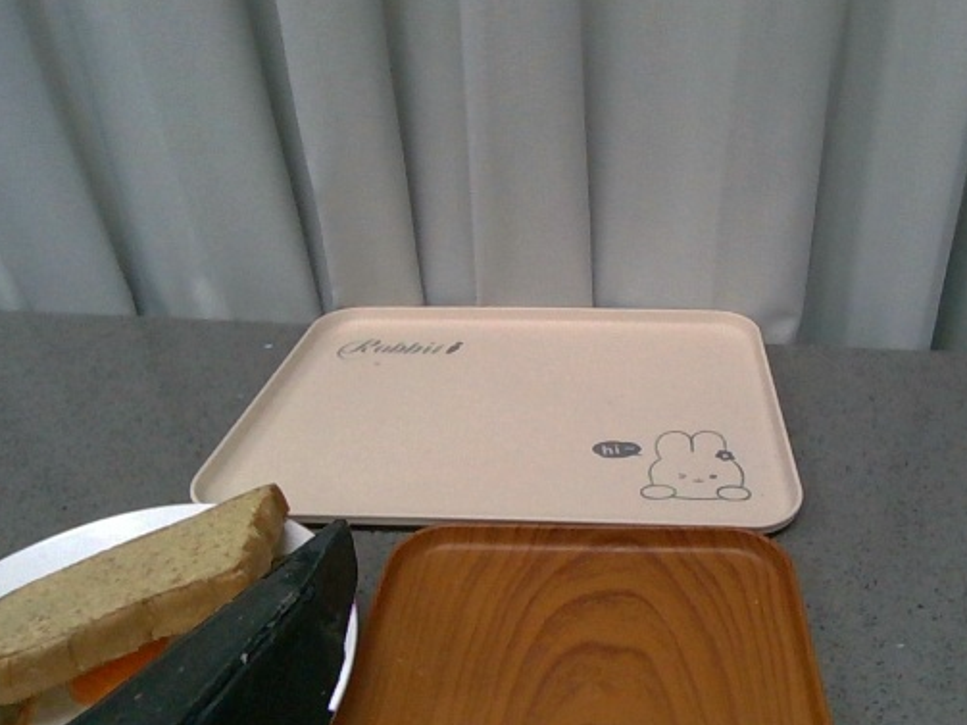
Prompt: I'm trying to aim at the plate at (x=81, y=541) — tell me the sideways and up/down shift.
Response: 28.1cm to the left, 21.2cm down.

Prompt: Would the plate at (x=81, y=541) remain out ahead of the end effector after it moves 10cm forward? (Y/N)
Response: Y.

